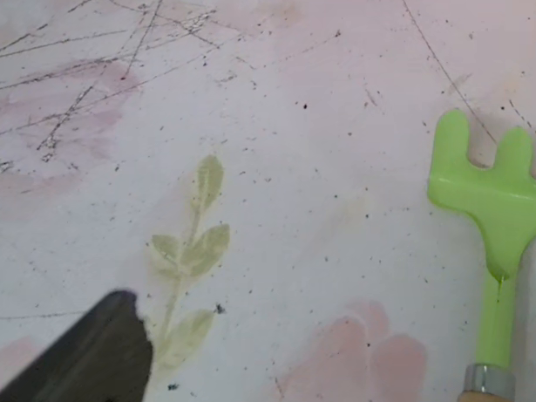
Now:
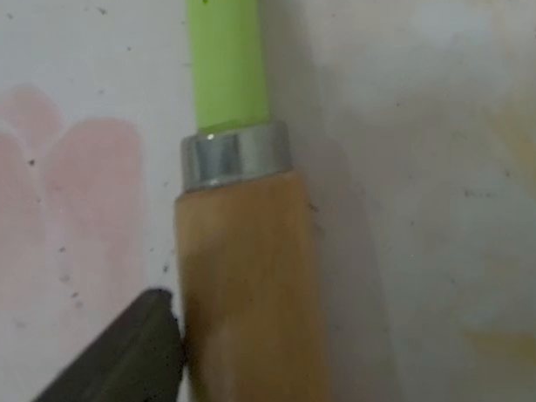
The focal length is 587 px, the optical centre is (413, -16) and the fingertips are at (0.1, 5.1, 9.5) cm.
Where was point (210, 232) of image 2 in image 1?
out of view
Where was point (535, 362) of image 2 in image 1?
out of view
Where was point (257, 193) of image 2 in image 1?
out of view
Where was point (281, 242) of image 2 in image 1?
out of view
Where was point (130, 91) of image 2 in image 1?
[428, 329]
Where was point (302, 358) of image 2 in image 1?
out of view
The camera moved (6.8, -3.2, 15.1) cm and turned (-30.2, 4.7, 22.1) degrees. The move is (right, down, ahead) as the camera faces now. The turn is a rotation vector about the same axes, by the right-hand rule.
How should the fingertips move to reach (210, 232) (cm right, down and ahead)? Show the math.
Match in image 1: out of view, so can't triangulate
Depth by eye ≈ 9.5 cm
Right of the camera ≈ -3.3 cm
Down from the camera ≈ 3.7 cm
From the fingertips = (right, down, depth) - fingertips = (-3.3, 3.7, 9.5) - (0.1, 5.1, 9.5) = (-3.4, -1.4, 0.0) cm
Would closing now pinch that exact spot? maybe
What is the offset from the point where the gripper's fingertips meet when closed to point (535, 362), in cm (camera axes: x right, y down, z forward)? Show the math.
Match in image 1: out of view, so can't triangulate
Depth by eye ≈ 10.8 cm
Right of the camera ≈ 2.3 cm
Down from the camera ≈ 6.5 cm
From the fingertips = (right, down, depth) - fingertips = (2.3, 6.5, 10.8) - (0.1, 5.1, 9.5) = (2.2, 1.4, 1.3) cm
Would closing now pinch that exact spot? no
